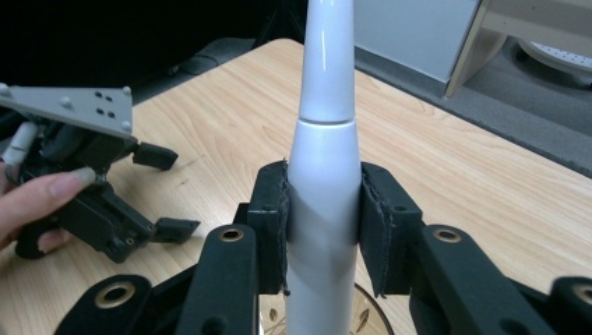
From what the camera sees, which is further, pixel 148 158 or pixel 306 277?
pixel 148 158

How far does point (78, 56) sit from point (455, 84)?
1542mm

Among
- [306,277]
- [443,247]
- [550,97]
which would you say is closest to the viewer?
[443,247]

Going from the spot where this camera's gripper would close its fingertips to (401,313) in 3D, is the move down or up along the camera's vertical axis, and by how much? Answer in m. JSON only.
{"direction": "down", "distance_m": 0.102}

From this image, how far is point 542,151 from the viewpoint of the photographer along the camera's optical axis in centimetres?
109.6

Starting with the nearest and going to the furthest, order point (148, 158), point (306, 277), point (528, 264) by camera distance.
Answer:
point (306, 277) → point (528, 264) → point (148, 158)

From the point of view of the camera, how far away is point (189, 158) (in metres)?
0.342

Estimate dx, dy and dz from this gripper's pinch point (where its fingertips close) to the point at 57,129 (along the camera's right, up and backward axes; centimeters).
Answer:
(-16.6, 3.4, -8.7)

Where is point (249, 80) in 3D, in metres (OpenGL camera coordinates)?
(-0.066, 0.128, -0.440)

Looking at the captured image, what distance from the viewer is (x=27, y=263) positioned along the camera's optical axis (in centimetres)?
26.4

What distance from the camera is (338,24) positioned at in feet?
0.261

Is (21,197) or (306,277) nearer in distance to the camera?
(306,277)

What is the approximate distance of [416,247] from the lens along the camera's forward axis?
0.243 feet

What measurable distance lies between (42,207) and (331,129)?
204 mm

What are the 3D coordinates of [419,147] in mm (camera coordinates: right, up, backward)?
(142, 24, -343)

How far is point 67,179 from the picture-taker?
19.6 centimetres

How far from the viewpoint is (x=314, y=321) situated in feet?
0.358

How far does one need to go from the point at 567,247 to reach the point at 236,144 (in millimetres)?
332

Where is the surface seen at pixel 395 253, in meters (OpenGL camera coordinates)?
(0.026, -0.022, -0.077)

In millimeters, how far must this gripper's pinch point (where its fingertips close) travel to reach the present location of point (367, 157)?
235

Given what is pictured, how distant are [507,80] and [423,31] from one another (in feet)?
1.639

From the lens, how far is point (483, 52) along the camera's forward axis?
1.325 metres

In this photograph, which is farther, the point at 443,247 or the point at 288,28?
the point at 288,28

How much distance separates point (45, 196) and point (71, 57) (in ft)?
4.242

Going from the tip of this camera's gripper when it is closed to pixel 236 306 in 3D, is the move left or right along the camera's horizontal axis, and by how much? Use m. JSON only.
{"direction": "left", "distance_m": 0.019}

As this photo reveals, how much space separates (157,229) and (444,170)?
28.3cm

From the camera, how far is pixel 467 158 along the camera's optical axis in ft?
1.085
